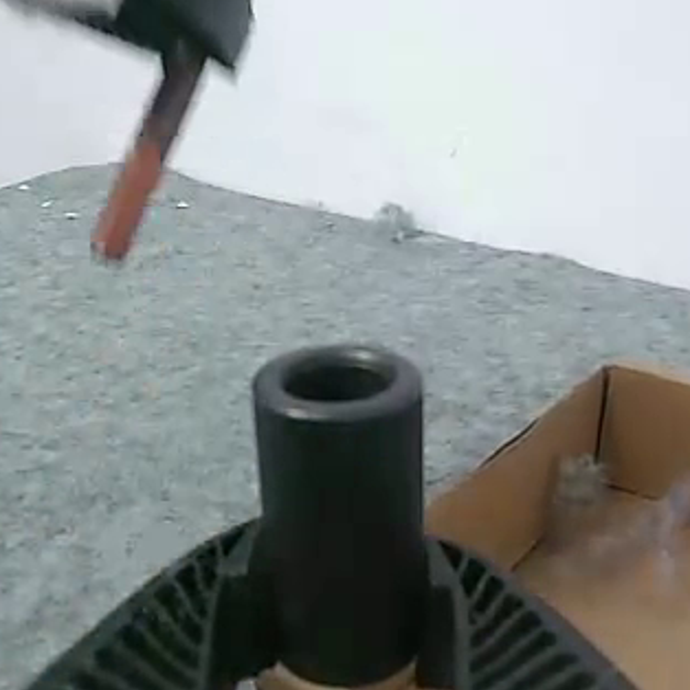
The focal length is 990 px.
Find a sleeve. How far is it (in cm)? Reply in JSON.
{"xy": [341, 469], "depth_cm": 10.2}
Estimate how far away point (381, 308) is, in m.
0.48
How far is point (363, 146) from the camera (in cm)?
59.1
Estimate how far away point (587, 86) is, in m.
0.49
